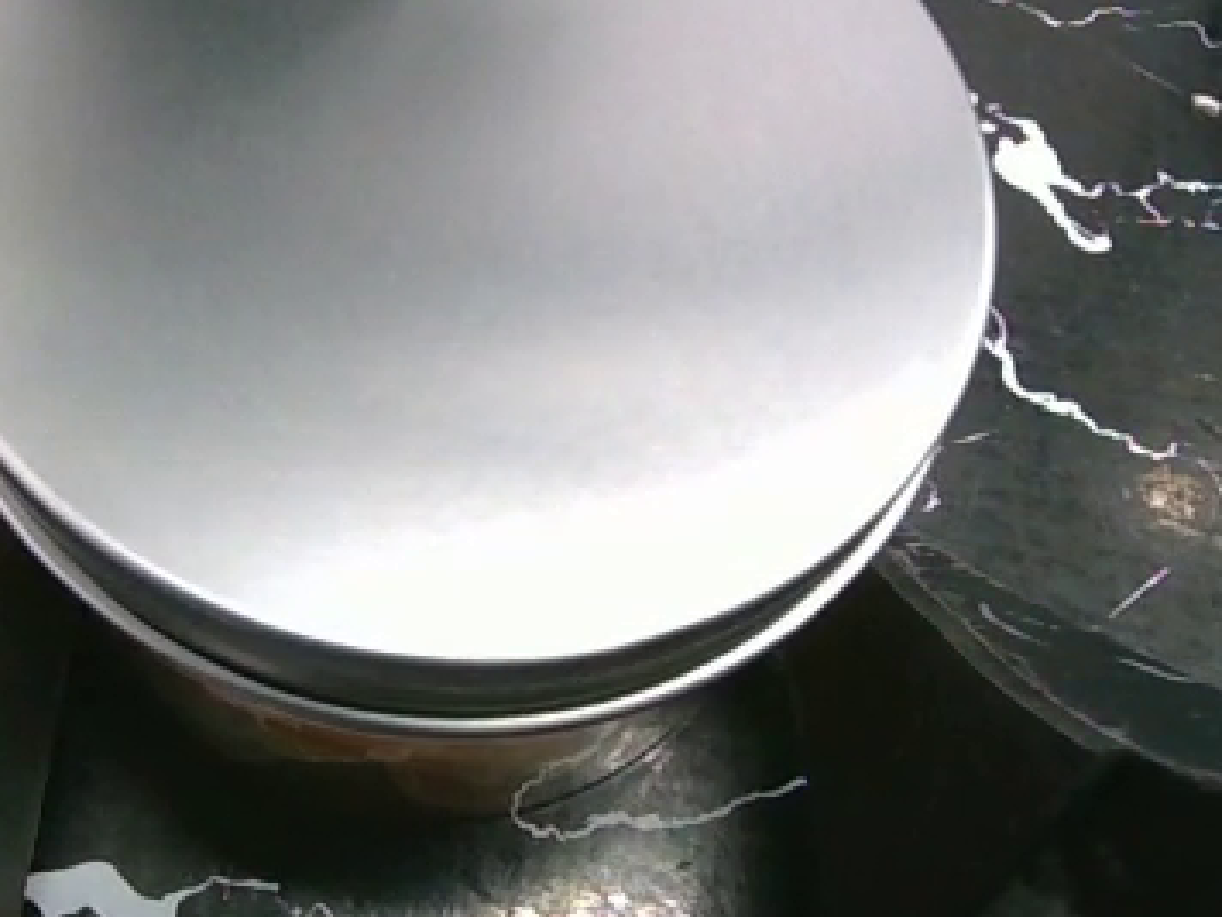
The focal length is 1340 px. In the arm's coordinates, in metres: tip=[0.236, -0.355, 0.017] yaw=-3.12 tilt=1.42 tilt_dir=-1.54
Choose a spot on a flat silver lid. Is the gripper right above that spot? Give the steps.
Flat silver lid: at (447, 200)
Spot straight below the gripper: (440, 508)
Offset right in the image ≈ 0.001 m
Offset up in the image ≈ -0.003 m
Image right, in the arm's axes = (cos(yaw), sin(yaw)) = (cos(-3.12), sin(-3.12)) = (-1.000, -0.022)
Image up, in the arm's axes = (-sin(yaw), cos(yaw)) = (0.022, -1.000)
Move = offset right · image right + offset up · image up = 0.001 · (-1.000, -0.022) + (-0.003) · (0.022, -1.000) = (-0.001, 0.003) m
Goal = tip + move = (0.236, -0.355) + (-0.001, 0.003) = (0.235, -0.352) m
Length of the move = √((-0.001)² + 0.003²) = 0.003 m
Lined up (within 0.02 m)? 0.003 < 0.02, so yes
